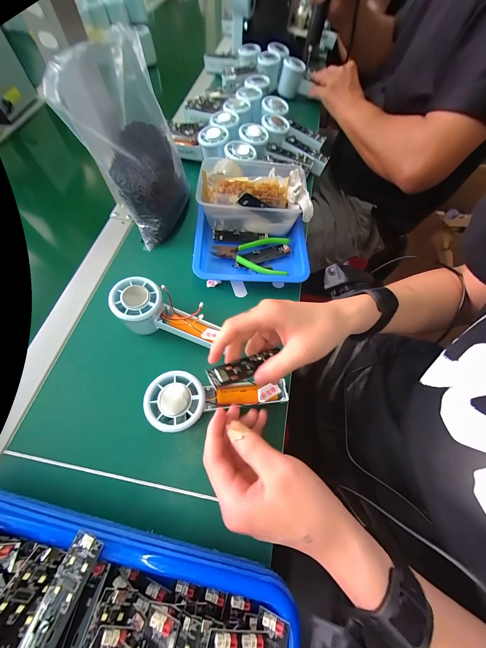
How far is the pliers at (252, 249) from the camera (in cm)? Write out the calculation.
Opposite edges: (211, 249), (289, 253)
True size across the view ≈ 12.2 cm
Size in the image = √((289 - 211)² + (253 - 249)²) = 78 px
Focal length ≈ 230 px
Distance = focal length × true size / size in the image = 230 × 12.2 / 78 = 36.0 cm
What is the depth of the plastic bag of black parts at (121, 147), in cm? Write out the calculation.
Opposite edges: (74, 45), (169, 236)
True size across the view ≈ 29.9 cm
Size in the image = √((169 - 74)² + (236 - 45)²) = 213 px
Distance = focal length × true size / size in the image = 230 × 29.9 / 213 = 32.3 cm
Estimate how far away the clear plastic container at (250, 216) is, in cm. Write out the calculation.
Opposite edges: (203, 210), (301, 210)
True size across the view ≈ 15.9 cm
Size in the image = 301 - 203 = 98 px
Distance = focal length × true size / size in the image = 230 × 15.9 / 98 = 37.3 cm
